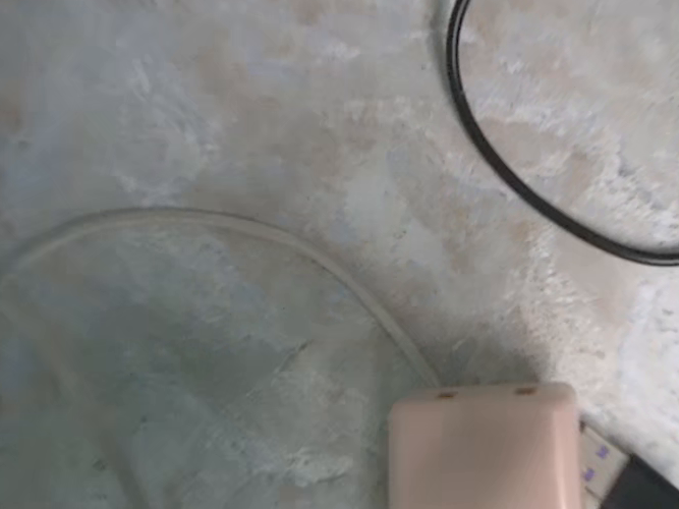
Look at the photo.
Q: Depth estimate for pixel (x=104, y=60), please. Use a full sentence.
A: Pixel (x=104, y=60) lies at roughly 205 mm from the camera.
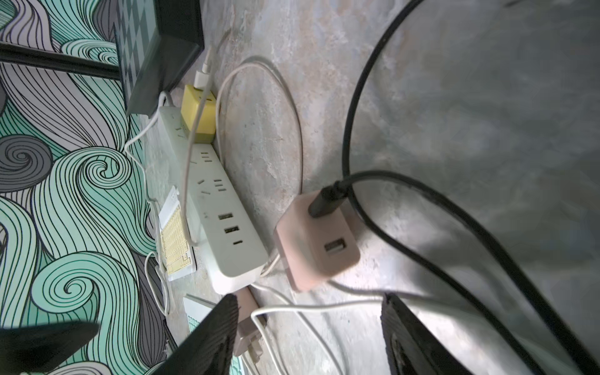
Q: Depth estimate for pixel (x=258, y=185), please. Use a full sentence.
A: Pixel (x=258, y=185) lies at roughly 187 mm from the camera.
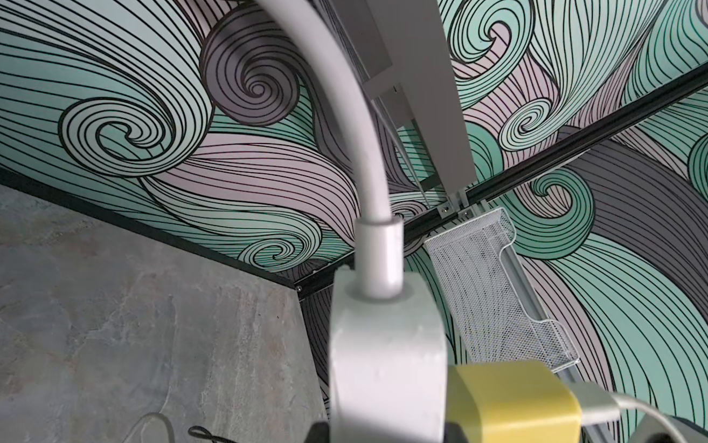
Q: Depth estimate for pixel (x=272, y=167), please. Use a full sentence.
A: Pixel (x=272, y=167) lies at roughly 514 mm from the camera.
